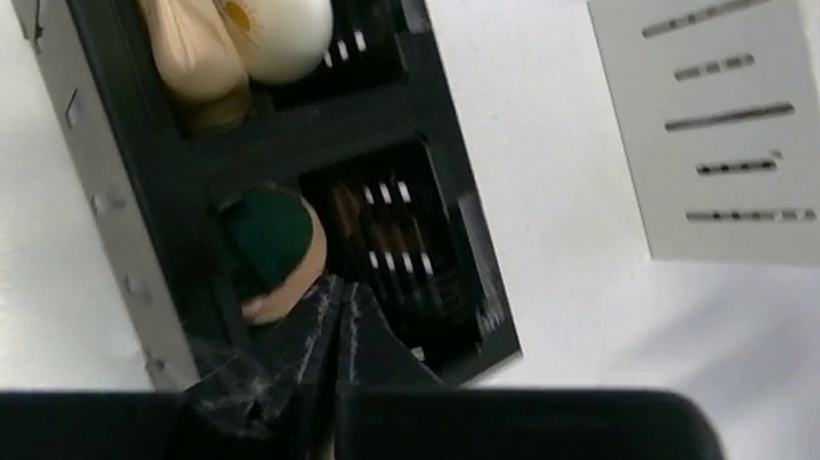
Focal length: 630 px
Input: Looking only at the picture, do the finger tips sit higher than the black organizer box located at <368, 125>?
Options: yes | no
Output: no
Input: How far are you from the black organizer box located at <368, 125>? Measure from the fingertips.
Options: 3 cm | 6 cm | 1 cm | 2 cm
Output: 6 cm
